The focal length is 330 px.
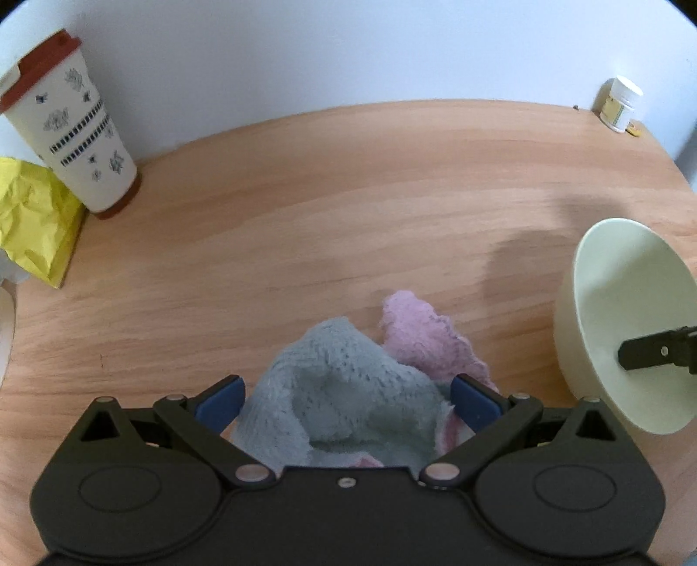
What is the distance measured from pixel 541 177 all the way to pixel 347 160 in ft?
0.570

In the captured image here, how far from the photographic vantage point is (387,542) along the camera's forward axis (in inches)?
1.60

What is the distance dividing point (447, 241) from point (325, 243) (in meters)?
0.087

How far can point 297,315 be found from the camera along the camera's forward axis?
212 millimetres

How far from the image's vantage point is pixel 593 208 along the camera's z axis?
0.222 meters

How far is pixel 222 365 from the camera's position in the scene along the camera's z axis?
0.665 ft

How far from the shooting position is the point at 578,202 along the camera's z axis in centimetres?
22.5

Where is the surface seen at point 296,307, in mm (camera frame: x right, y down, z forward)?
(-33, 9, 214)

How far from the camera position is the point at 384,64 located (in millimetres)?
237

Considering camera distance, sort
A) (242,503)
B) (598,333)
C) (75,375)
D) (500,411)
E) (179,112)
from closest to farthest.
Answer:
(242,503)
(500,411)
(598,333)
(75,375)
(179,112)

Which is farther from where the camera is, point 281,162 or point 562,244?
point 281,162

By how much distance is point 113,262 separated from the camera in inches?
9.74

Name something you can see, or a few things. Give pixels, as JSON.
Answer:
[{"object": "cloth", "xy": [348, 392]}]

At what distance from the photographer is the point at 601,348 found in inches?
6.48

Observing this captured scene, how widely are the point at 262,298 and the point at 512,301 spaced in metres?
0.171

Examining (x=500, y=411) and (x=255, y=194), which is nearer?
(x=500, y=411)

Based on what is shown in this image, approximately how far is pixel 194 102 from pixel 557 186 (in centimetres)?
33.3

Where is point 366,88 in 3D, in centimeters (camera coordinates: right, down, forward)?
(1.9, -19.1, 26.0)
